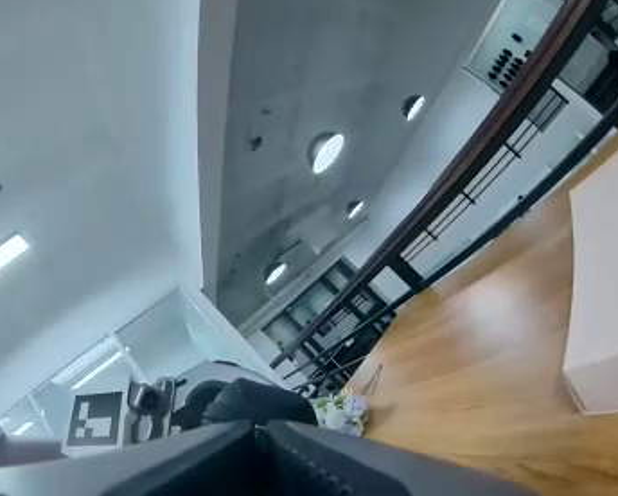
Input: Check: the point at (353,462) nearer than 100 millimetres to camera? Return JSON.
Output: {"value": true}
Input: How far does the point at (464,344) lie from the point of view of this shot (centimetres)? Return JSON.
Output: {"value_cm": 43}
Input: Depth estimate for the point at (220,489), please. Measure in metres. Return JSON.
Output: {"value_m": 0.07}
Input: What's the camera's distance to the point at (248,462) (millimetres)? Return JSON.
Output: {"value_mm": 82}
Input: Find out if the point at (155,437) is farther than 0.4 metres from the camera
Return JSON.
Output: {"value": false}
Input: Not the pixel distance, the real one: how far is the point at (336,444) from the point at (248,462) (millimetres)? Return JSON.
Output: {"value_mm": 37}
